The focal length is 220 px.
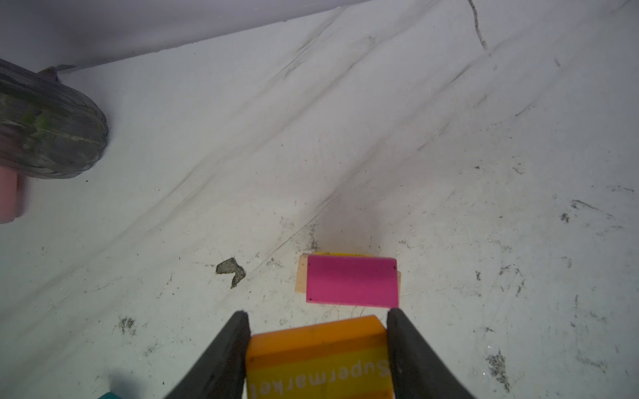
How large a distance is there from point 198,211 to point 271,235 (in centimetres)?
8.6

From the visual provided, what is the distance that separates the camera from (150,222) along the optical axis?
9.87 inches

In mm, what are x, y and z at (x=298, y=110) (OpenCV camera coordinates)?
(-20, -88, 257)

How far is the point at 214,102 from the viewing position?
0.27 m

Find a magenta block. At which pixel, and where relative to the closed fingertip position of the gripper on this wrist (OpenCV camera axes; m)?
(366, 293), offset (0.034, 0.011, 0.052)

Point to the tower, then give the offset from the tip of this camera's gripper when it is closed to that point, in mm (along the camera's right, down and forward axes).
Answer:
(352,280), offset (25, 4, 55)

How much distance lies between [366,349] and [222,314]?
0.657ft

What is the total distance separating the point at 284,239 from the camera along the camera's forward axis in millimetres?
231

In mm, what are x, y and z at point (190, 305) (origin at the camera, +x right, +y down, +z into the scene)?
(-128, 108, 229)

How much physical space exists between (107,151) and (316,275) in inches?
11.80

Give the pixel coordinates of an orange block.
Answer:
[318, 359]

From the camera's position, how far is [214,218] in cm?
24.4

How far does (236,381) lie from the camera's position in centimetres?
7.1

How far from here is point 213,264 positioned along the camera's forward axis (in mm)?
235

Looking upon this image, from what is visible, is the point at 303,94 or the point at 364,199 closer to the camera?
the point at 364,199

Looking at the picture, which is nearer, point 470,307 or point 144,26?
point 470,307

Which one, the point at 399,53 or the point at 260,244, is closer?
the point at 260,244

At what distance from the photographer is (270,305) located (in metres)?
0.22

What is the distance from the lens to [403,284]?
212 mm

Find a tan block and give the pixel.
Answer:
[301, 274]

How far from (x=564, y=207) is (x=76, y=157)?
0.51 meters
